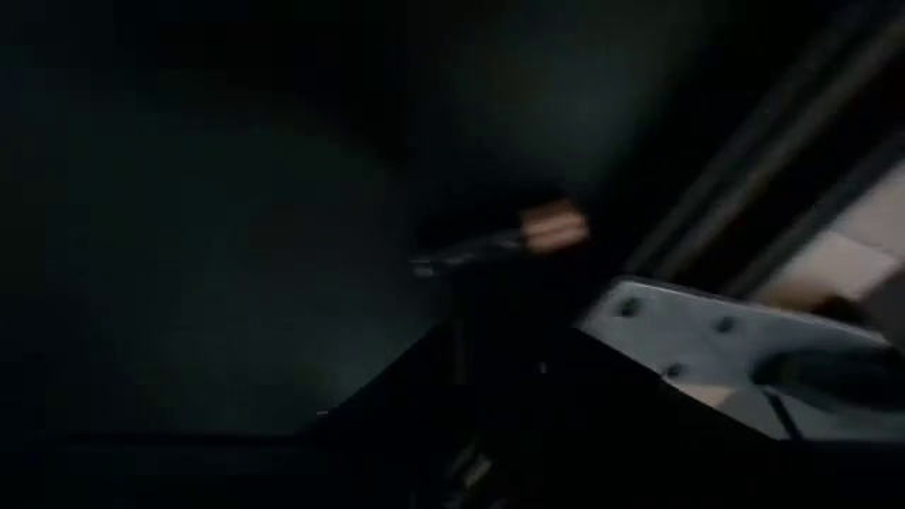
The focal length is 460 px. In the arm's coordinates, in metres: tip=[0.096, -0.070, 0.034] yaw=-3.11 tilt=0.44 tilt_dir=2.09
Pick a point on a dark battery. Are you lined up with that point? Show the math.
Dark battery: pixel (494, 243)
Going straight down, the gripper lands at: (460, 223)
Gap right in the image ≈ 0.010 m
Gap up in the image ≈ -0.006 m
Image right, in the arm's axes = (cos(yaw), sin(yaw)) = (cos(-3.11), sin(-3.11)) = (-1.000, -0.032)
Image up, in the arm's axes = (-sin(yaw), cos(yaw)) = (0.032, -1.000)
Move = gap right × image right + gap up × image up = 0.010 × (-1.000, -0.032) + (-0.006) × (0.032, -1.000) = (-0.010, 0.006) m
New position = tip + move = (0.096, -0.070) + (-0.010, 0.006) = (0.086, -0.064) m
Distance to move = √((-0.010)² + 0.006²) = 0.012 m
Lined up (within 0.02 m)? 0.012 < 0.02, so yes
